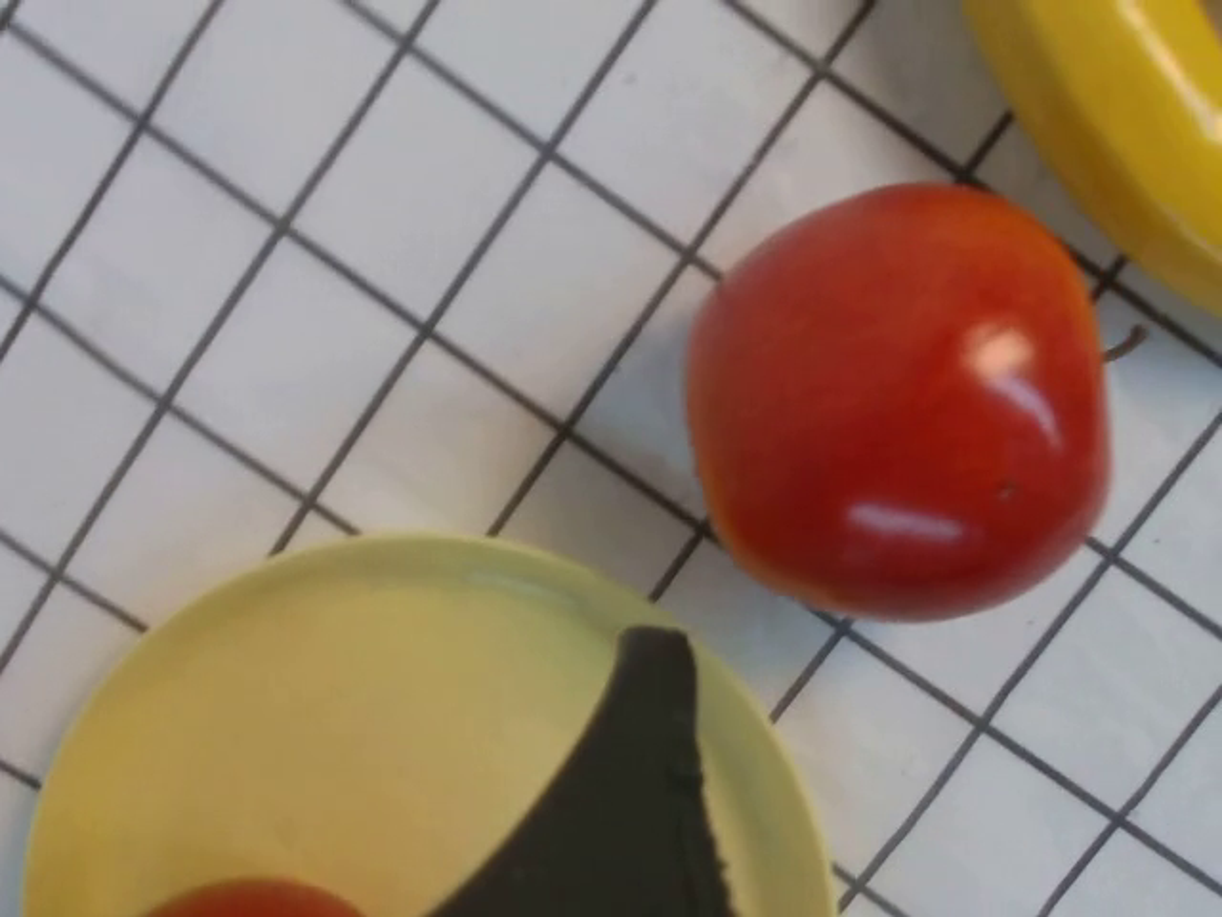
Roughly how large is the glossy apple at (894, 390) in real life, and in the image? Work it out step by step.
Real size ≈ 7.7 cm
Edge pixels: (872, 192), (920, 617)
Size in pixels = sqrt((920 - 872)^2 + (617 - 192)^2) = 428 px
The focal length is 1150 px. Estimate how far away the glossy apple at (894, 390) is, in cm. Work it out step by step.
Depth = focal length * real size / size in pixels = 1150 * 7.7 / 428 = 20.7 cm
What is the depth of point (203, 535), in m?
0.284
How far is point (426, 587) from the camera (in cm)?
27.2
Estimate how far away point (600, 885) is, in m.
0.073
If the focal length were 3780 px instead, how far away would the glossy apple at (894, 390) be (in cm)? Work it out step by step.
Depth = focal length * real size / size in pixels = 3780 * 7.7 / 428 = 68.0 cm
